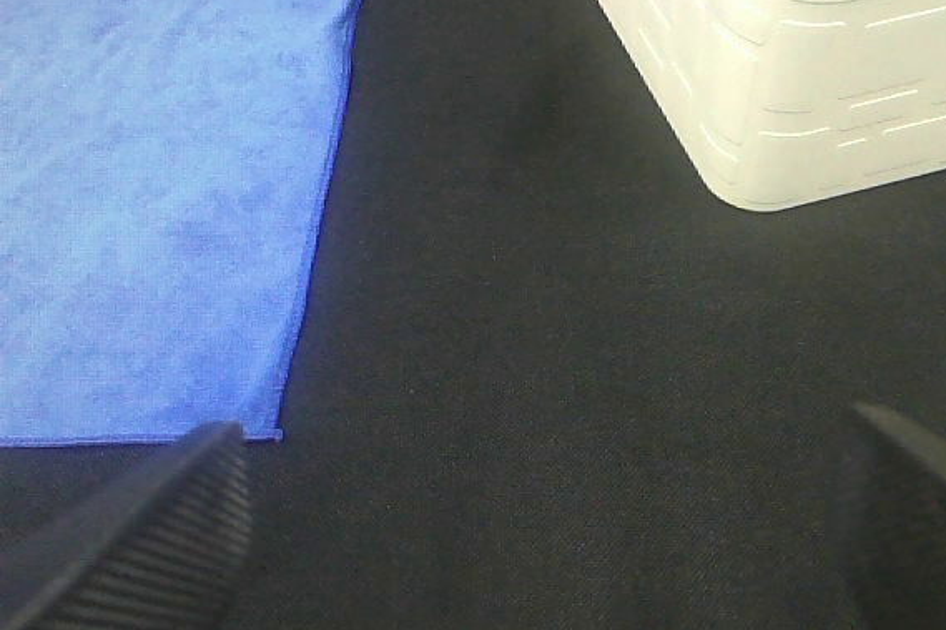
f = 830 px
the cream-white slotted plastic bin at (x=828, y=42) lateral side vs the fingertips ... right
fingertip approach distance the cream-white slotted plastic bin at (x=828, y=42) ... 24.8 centimeters
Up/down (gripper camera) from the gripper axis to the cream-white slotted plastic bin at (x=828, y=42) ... up
